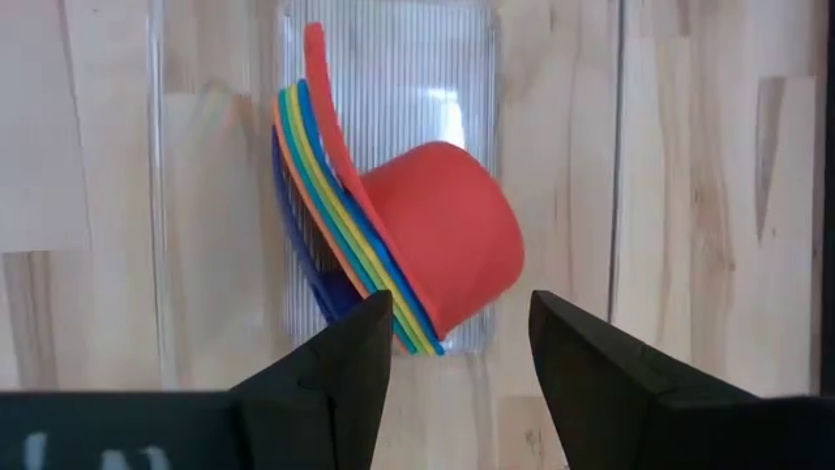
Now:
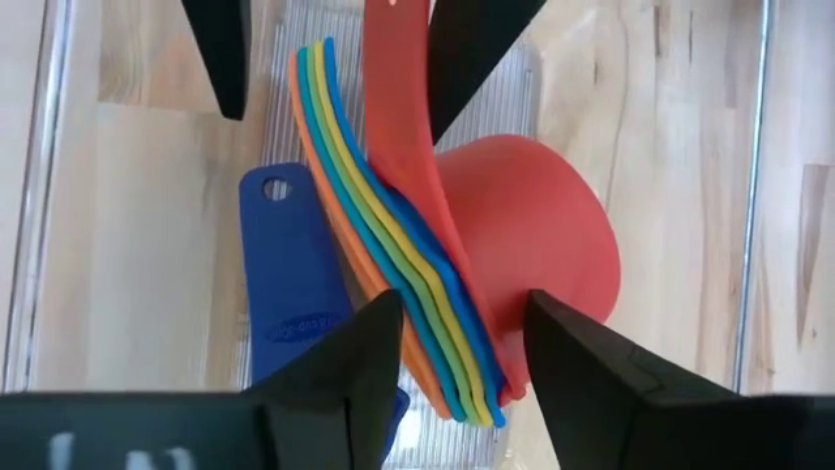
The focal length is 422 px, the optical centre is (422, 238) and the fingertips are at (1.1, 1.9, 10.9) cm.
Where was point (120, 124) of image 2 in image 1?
[187, 123]
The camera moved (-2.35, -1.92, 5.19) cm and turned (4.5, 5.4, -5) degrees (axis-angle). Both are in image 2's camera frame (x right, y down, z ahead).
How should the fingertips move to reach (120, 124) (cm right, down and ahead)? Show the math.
Same point in image 1: (187, 123)
Lens distortion: small
Corrected for the turn = (187, 123) rotated by (-4.5, -5.4, 5) degrees = (148, 130)
Shift in x = 148 - 120 = 28 px
Pixels from centre = 148 - 422 = -274 px
Depth = (focal length * move right - pixels from centre * move ahead) / shift = (422 * (-2.35) - (-274) * 5.19) / 28 = (-991.7 - (-1422.06)) / 28 = 430.36 / 28 = 15.4 cm
Right of the camera: about -11.2 cm
Down from the camera: about -4.2 cm
From the fingertips = (right, down, depth) - fingertips = (-11.2, -4.2, 15.4) - (1.1, 1.9, 10.9) = (-12.3, -6.1, 4.5) cm
Between the fingers? no
